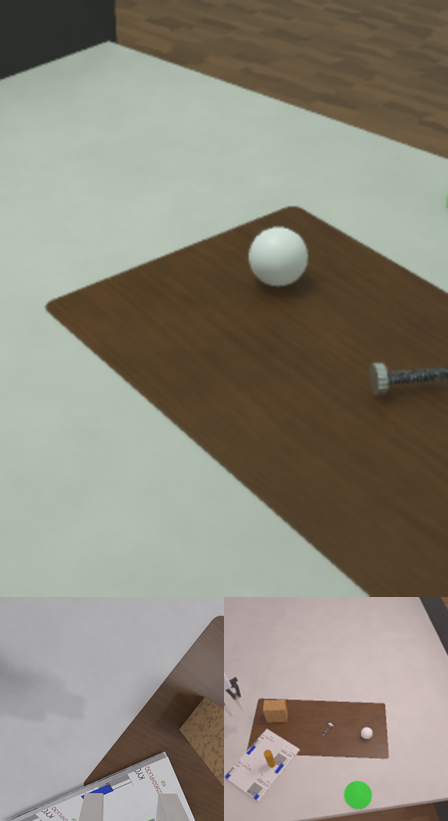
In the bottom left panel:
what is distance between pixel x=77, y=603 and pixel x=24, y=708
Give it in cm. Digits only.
10.2

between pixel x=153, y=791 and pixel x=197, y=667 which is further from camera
pixel x=153, y=791

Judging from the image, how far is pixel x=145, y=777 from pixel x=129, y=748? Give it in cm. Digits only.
4.2

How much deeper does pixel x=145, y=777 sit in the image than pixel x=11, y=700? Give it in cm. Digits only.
5.0

